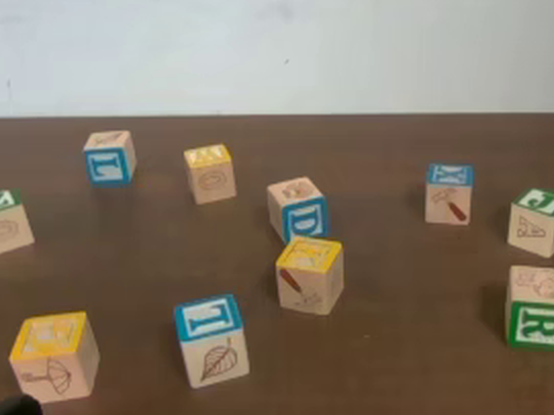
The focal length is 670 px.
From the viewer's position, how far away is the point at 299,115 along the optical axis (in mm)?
624

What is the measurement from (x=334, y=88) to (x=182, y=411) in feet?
1.189

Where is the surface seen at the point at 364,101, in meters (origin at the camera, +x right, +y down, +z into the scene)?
(0.083, -0.099, 0.610)

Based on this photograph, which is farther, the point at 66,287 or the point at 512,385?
the point at 66,287

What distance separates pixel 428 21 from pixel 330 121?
12.6cm

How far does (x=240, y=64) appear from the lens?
2.004 ft

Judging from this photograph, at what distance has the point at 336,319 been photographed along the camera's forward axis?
0.369 m

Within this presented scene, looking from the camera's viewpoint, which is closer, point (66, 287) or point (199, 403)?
point (199, 403)

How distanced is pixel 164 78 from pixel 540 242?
1.253ft

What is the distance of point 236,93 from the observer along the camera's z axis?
0.627 m

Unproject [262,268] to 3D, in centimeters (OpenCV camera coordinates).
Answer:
(-0.7, 3.8, 42.0)

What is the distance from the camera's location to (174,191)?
0.520 meters

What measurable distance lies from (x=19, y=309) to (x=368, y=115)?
0.341 metres

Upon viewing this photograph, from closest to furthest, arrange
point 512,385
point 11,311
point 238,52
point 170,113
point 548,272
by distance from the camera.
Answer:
point 512,385 < point 548,272 < point 11,311 < point 238,52 < point 170,113

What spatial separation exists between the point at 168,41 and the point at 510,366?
42.4cm

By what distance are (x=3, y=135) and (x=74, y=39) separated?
108 mm

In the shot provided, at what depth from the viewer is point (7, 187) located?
0.547 meters

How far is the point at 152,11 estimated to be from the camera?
0.598 metres

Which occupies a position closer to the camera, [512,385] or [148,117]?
[512,385]

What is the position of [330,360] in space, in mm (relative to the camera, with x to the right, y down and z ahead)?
(28, 79, 343)

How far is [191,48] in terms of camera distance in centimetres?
61.0

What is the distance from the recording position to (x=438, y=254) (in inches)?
16.27

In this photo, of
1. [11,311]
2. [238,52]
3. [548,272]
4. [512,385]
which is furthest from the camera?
[238,52]
